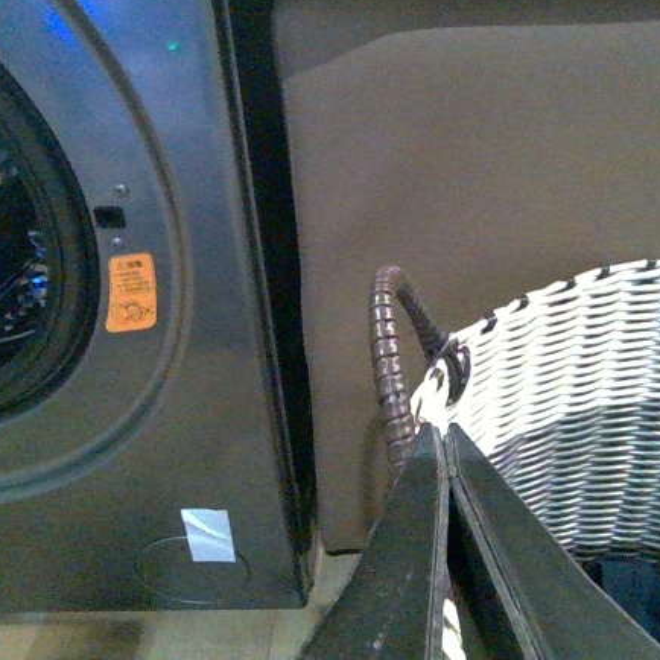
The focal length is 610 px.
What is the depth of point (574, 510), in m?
0.498
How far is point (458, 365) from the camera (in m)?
0.313
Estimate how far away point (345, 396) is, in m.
0.494
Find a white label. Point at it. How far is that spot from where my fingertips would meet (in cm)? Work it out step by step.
Where the fingertips would meet: pixel (423, 438), depth: about 10.0 cm
White label: pixel (209, 526), depth: about 54.8 cm
Forward = object depth - fingertip depth = 54.8 - 10.0 = 44.8 cm
Right of the fingertips: about -16.0 cm
Down from the fingertips: about 18.2 cm
Distance = sqrt(forward^2 + right^2 + down^2) = sqrt(44.8^2 + (-16.0)^2 + 18.2^2) = 50.9 cm
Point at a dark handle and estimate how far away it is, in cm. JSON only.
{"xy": [391, 283], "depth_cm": 22.9}
